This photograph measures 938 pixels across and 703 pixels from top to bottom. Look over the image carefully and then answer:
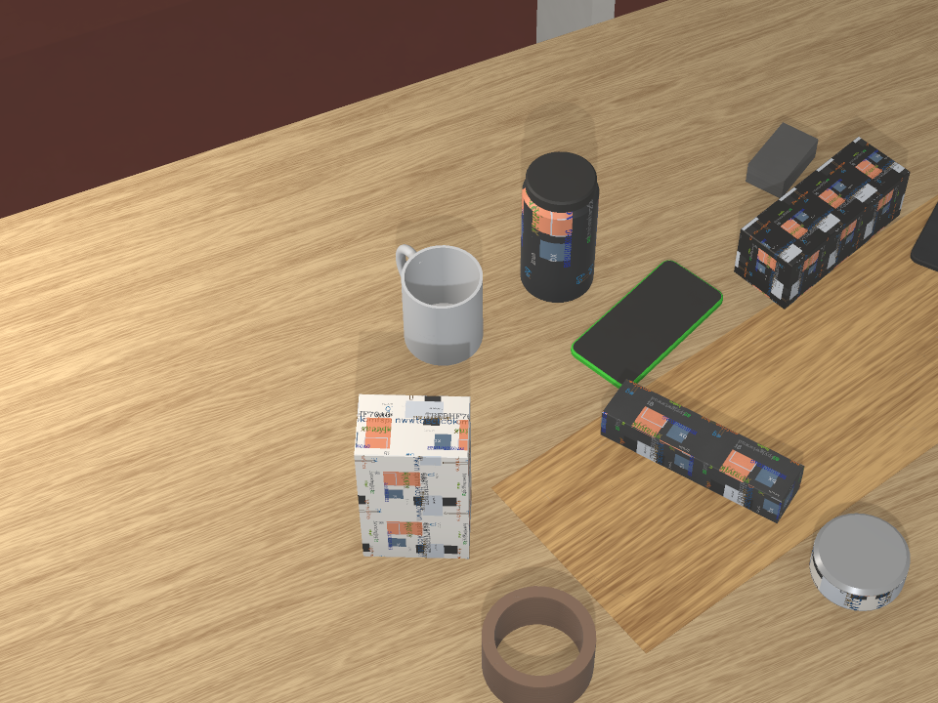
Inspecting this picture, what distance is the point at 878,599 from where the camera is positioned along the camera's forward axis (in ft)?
5.75

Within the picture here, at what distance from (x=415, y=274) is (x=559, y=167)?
0.567ft

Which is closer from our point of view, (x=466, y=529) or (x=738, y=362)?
(x=466, y=529)

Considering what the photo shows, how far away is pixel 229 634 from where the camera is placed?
5.775ft

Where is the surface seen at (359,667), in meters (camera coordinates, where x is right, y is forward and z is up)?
(-0.095, 1.740, -0.274)

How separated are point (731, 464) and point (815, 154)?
431 millimetres

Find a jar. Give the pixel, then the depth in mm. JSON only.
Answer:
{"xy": [559, 227], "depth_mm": 1883}

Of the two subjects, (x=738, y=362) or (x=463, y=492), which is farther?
(x=738, y=362)

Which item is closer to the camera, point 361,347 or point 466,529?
point 466,529

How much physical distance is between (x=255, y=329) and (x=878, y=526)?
2.060ft

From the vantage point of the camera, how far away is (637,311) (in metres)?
1.96

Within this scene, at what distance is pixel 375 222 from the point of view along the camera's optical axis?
2047 mm

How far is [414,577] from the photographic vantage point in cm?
179.4

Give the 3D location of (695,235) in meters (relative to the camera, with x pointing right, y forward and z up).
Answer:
(0.230, 2.033, 0.118)

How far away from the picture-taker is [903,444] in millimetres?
1877

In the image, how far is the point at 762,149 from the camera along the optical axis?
206.7 centimetres

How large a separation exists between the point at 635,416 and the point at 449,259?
0.24 m

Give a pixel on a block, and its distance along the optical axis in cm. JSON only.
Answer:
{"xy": [782, 160], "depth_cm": 205.8}

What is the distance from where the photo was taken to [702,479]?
1.84 meters
